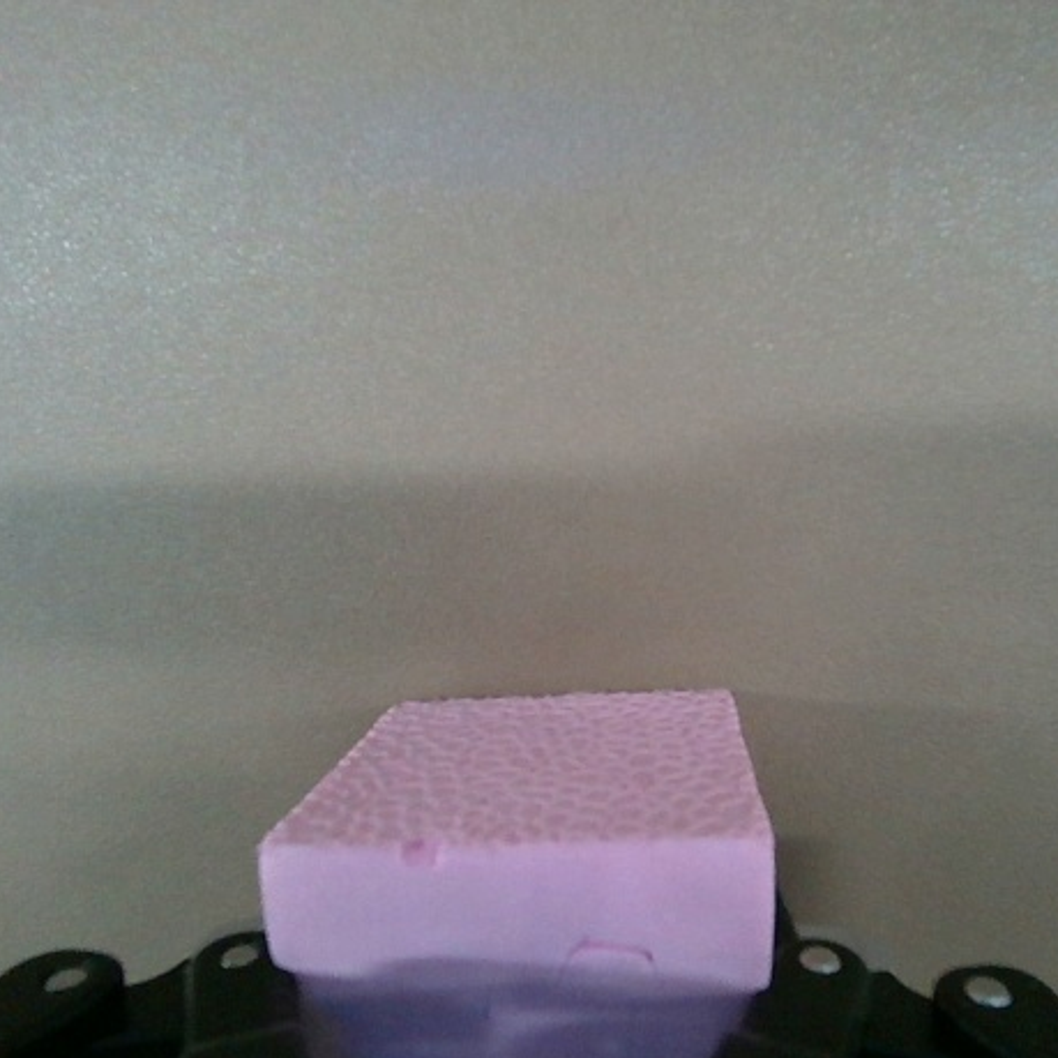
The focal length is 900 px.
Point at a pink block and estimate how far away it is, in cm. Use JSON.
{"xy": [517, 830], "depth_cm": 10.4}
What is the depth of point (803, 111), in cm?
13.3
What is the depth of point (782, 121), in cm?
13.3
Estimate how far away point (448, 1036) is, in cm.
10.7
